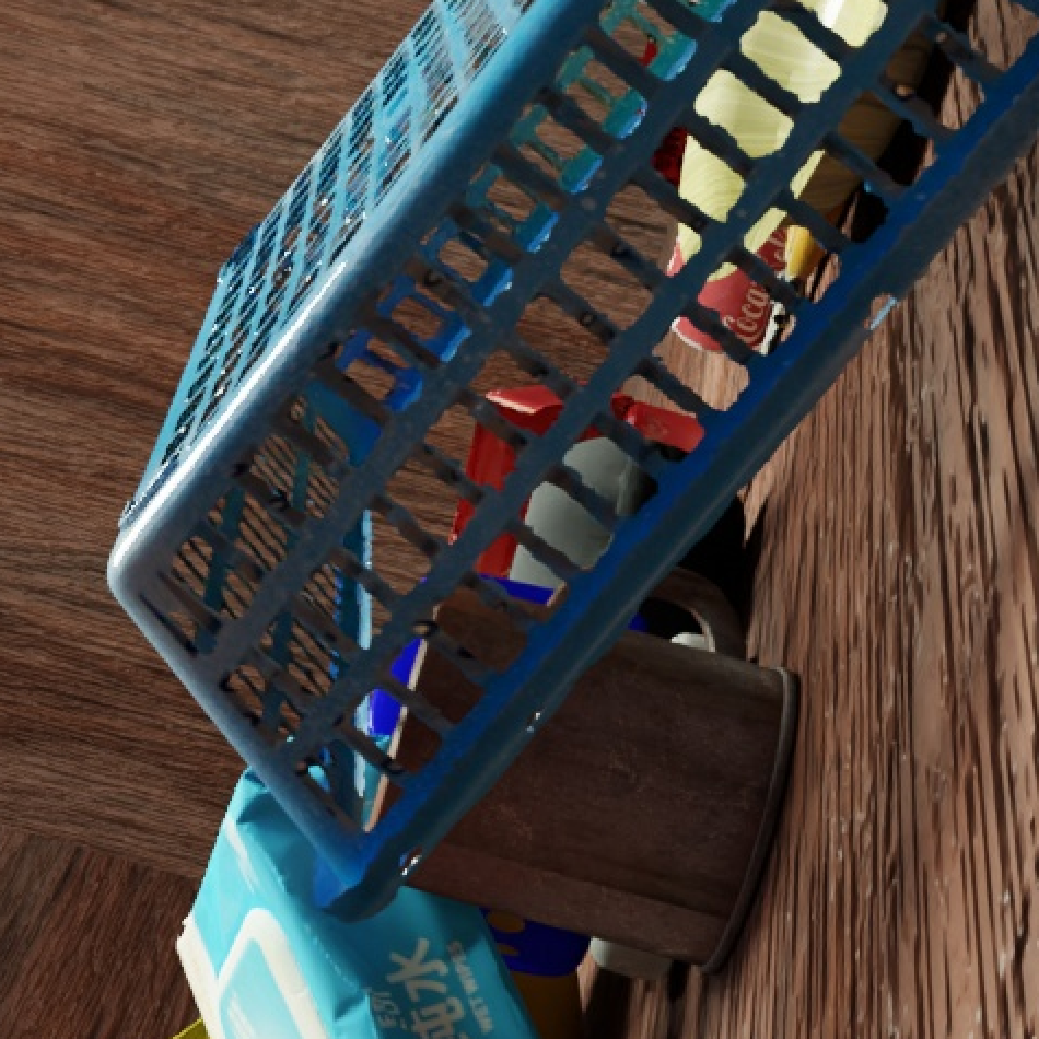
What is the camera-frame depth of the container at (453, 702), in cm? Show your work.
Edges: (486, 564), (526, 977)
True size across the view ≈ 14.3 cm
Size in pixels = √((526 − 486)² + (977 − 564)²) = 415 px
Focal length ≈ 2010 px
Depth = focal length × true size / size in pixels = 2010 × 14.3 / 415 = 69.3 cm
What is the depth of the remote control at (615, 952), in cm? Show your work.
Edges: (671, 640), (630, 979)
True size across the view ≈ 11.2 cm
Size in pixels = √((671 − 630)² + (979 − 640)²) = 341 px
Depth = focal length × true size / size in pixels = 2010 × 11.2 / 341 = 66.0 cm
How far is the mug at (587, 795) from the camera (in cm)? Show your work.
Edges: (401, 722), (774, 828)
True size across the view ≈ 11.2 cm
Size in pixels = √((774 − 401)² + (828 − 722)²) = 388 px
Depth = focal length × true size / size in pixels = 2010 × 11.2 / 388 = 58.0 cm
